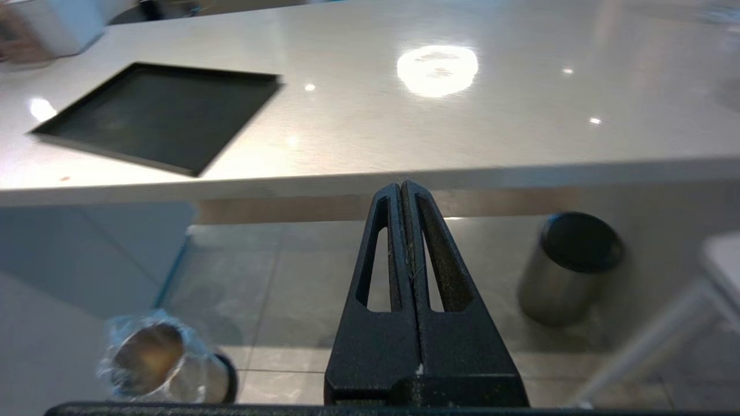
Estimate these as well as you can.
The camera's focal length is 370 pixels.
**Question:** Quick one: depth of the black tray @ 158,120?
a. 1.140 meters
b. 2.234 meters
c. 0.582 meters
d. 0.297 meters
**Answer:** c. 0.582 meters

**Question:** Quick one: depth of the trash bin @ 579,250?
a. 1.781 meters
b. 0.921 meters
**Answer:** b. 0.921 meters

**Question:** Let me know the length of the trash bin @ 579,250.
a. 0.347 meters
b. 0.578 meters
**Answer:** a. 0.347 meters

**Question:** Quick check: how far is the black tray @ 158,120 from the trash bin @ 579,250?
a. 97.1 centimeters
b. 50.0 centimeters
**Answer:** a. 97.1 centimeters

